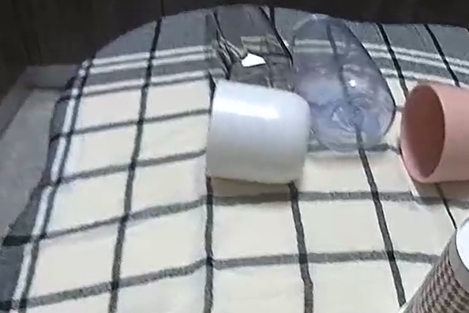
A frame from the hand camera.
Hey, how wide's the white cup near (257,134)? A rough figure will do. 0.06 m
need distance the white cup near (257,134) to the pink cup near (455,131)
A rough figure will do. 0.13 m
